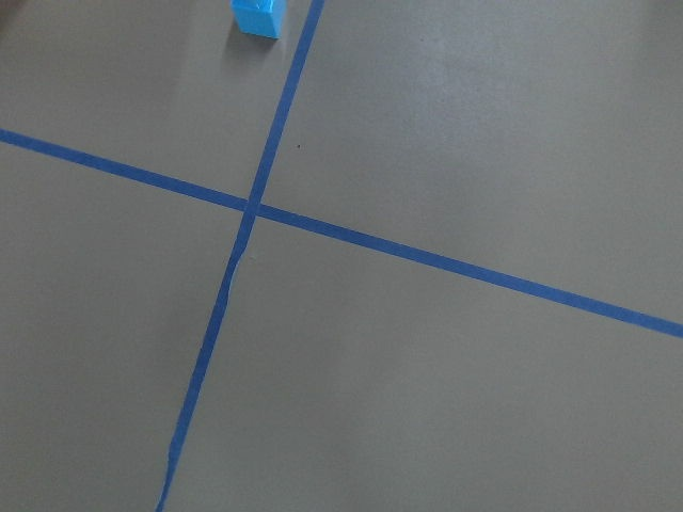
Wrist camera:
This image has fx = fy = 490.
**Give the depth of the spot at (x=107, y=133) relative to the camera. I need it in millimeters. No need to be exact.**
391

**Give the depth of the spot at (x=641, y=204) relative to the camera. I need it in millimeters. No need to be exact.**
382

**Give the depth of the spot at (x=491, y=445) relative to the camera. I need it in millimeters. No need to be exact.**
372

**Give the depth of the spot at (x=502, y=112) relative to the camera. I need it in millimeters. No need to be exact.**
389

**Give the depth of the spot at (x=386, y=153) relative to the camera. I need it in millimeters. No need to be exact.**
388

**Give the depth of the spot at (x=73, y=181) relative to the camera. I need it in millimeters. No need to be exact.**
389

